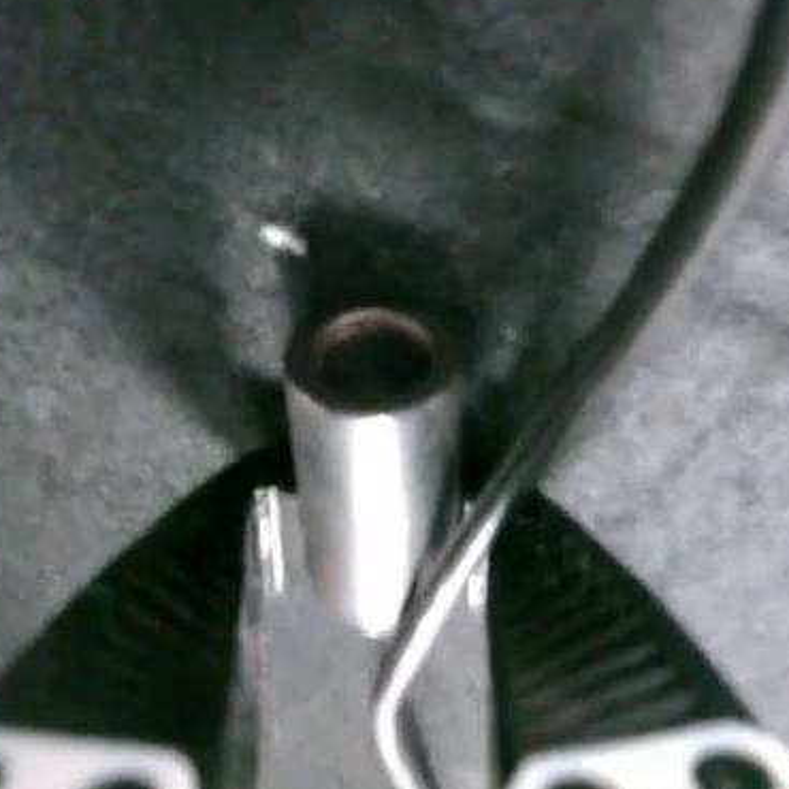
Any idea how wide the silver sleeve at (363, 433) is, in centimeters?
Around 1.9 cm.
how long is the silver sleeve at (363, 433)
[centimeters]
Around 4.1 cm.
